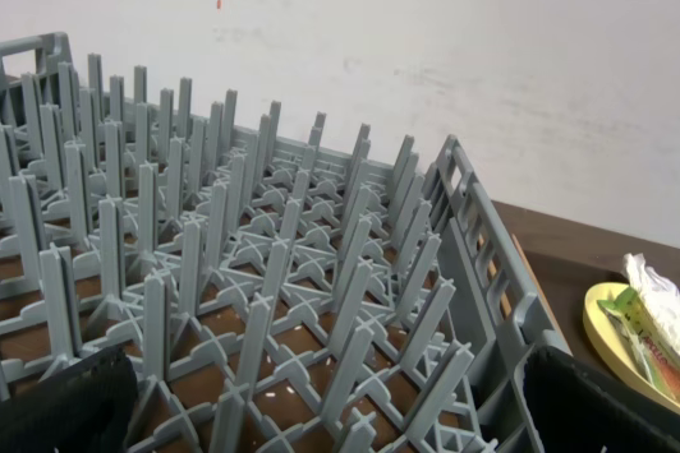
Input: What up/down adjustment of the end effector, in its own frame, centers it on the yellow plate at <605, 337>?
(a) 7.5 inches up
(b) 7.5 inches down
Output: b
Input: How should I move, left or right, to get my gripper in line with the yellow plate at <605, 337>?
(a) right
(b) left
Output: a
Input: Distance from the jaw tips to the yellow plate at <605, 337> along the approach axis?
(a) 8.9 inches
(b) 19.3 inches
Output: a
